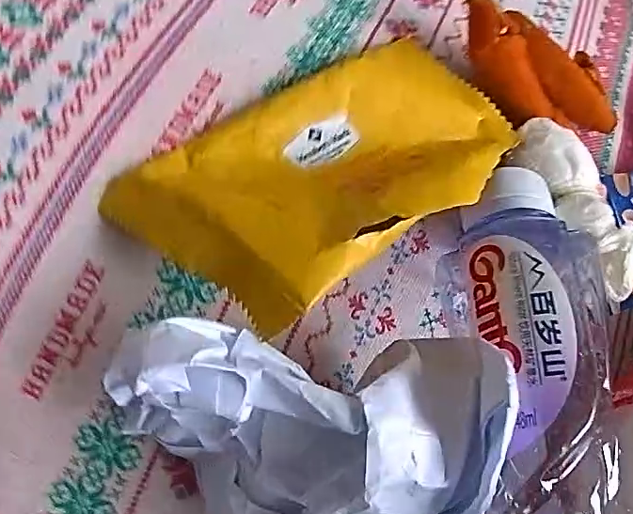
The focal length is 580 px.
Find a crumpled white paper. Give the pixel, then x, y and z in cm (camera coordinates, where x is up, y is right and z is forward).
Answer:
[318,459], at (-4.0, 0.0, 11.0)

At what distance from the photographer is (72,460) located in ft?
0.450

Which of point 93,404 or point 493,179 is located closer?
point 93,404

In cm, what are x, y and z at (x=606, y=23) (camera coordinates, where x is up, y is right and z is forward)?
(13.7, 15.7, 27.4)

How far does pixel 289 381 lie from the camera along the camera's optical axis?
11.1 cm

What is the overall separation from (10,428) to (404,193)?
0.125m

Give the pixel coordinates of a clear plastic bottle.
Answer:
[534,347]

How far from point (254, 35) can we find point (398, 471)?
14.9 centimetres

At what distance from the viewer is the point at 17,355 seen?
13.9 cm

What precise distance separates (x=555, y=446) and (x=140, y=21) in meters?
0.179

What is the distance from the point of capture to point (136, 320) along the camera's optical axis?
15.3 cm

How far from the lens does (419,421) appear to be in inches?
4.34

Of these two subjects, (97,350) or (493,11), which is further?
(493,11)

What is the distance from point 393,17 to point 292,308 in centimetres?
13.8

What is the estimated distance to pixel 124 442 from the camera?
14.4cm

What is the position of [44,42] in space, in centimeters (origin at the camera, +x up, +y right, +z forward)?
(7.1, -8.4, 16.0)

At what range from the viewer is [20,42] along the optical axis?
6.16 inches

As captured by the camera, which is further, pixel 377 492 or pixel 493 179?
pixel 493 179

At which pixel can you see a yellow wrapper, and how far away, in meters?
[318,187], 0.161 meters

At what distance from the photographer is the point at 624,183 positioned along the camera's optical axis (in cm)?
22.1
